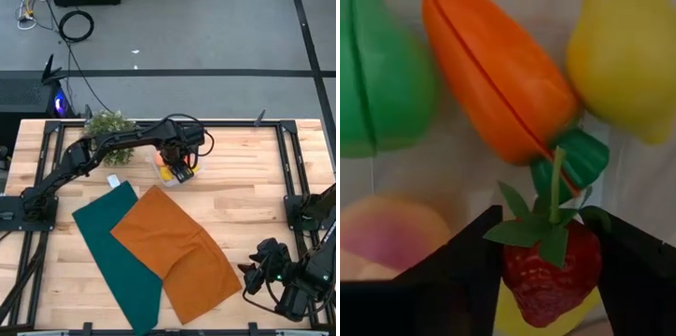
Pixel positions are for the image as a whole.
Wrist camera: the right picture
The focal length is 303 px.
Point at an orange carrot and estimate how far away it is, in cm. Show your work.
Position in the image: (496, 75)
Endpoints: (457, 98), (537, 43)
Span in the image = √((537 - 457)² + (98 - 43)²) = 97 px
True span ≈ 3.0 cm
Distance from the camera = focal length × true span / span in the image = 303 × 3.0 / 97 = 9.4 cm
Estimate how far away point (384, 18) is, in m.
0.08
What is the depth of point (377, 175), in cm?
13.6
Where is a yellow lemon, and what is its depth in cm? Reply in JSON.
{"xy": [633, 64], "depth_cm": 8.7}
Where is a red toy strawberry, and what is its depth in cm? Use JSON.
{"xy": [549, 274], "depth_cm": 7.8}
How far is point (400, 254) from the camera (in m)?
0.09
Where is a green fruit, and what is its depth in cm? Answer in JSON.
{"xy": [357, 84], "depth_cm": 8.1}
